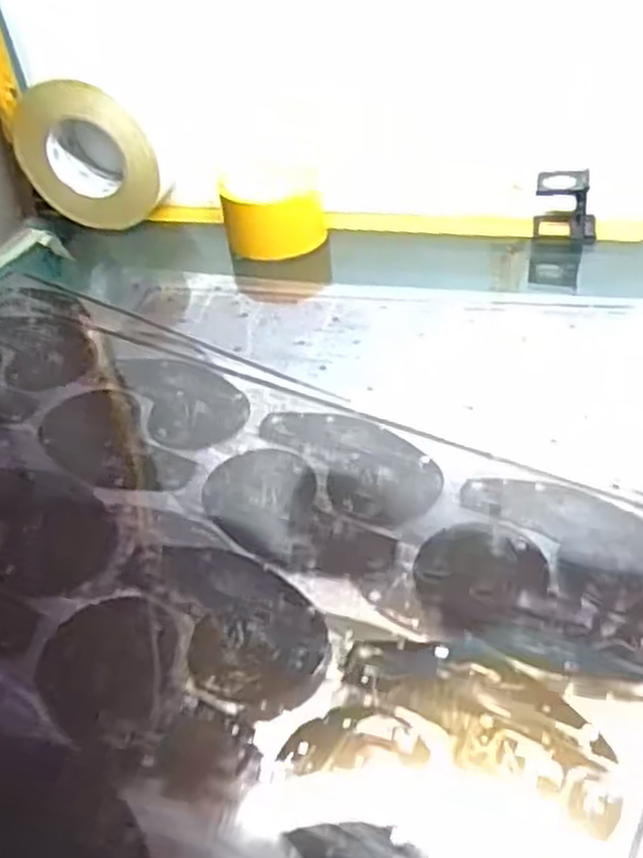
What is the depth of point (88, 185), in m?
0.717
